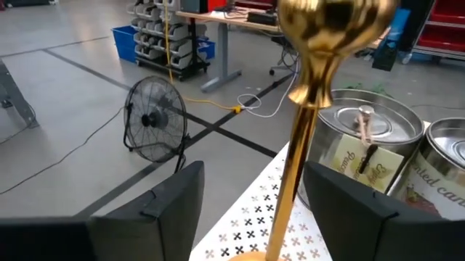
1. Up or down in the image to point at the gold holder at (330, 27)? Answer in JSON.
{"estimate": "up"}
2. how much do i slide the jaws over and up or down so they're lined up on the tag at (376, 177)
Give it in centimeters. No need to be exact. Answer in JSON. Positive means left and up.
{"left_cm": -8, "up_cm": -2}
3. Would a 1.6 centimeters advance of the TCP along its approach vector fall short of the tag at (376, 177)? Answer in JSON.
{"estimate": true}
